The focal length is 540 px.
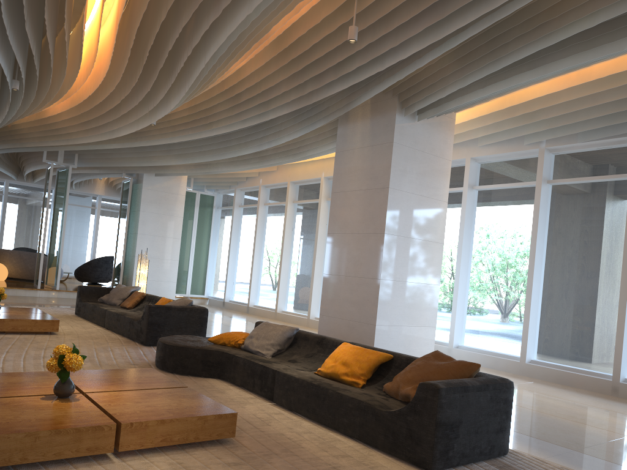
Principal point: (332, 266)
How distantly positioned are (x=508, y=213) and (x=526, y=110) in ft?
5.90

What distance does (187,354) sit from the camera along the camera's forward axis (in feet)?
19.0

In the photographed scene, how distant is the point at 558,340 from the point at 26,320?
7.63m

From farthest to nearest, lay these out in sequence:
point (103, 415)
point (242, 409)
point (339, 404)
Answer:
point (242, 409) → point (339, 404) → point (103, 415)

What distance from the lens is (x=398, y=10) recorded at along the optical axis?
5188 millimetres

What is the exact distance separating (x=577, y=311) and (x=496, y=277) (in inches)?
58.1

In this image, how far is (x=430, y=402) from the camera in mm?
3534

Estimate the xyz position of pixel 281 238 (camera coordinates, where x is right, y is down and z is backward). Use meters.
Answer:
(-1.31, -0.73, -14.11)

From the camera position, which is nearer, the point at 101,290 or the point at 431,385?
the point at 431,385

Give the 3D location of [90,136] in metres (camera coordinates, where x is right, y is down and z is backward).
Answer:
(-5.00, -2.69, -11.22)

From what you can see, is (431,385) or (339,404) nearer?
(431,385)

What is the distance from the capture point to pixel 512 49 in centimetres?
530

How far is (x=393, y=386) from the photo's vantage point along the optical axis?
14.3ft

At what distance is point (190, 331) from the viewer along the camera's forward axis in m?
7.84

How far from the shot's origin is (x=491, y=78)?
6.21 metres

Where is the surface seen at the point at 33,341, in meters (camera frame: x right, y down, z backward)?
(-3.85, 0.97, -7.00)

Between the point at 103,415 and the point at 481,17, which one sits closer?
the point at 103,415

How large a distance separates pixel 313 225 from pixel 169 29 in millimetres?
6984

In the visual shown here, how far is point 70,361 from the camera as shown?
3601 millimetres

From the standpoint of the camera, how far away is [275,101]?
25.8 ft

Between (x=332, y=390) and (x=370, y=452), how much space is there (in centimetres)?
65

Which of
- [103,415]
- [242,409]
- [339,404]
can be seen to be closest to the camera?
[103,415]

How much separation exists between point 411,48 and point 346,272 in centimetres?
340
